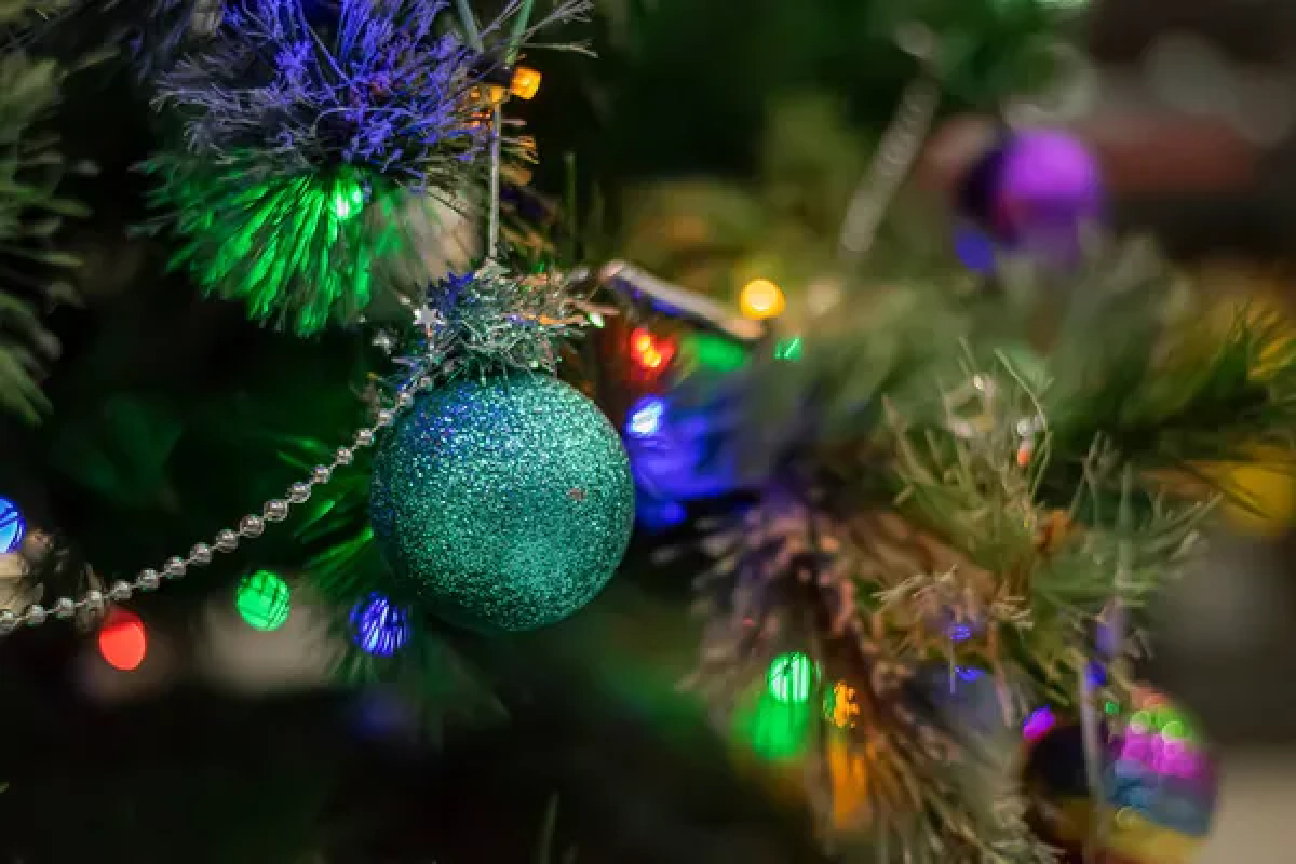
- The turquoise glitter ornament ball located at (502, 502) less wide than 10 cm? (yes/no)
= yes
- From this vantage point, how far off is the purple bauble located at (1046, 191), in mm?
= 647
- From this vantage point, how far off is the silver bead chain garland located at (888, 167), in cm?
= 61.4
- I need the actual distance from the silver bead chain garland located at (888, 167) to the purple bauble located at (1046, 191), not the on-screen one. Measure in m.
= 0.073
